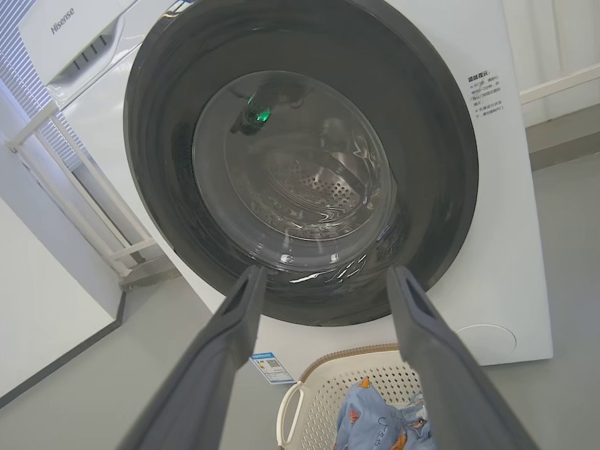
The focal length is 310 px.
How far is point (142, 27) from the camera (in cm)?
35.4
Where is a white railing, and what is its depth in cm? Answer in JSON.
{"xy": [112, 255], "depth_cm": 160.8}
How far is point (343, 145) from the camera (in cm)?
40.0
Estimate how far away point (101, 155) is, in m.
0.46
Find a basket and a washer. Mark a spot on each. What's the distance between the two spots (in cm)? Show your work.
Basket: at (340, 369), depth ≈ 54.6 cm
Washer: at (299, 129), depth ≈ 40.0 cm
Offset across the image ≈ 39.0 cm
Depth offset = 54.6 − 40.0 = 14.6 cm
Distance = √(offset across the image² + depth offset²) = √(39.0² + 14.6²) = 41.6 cm
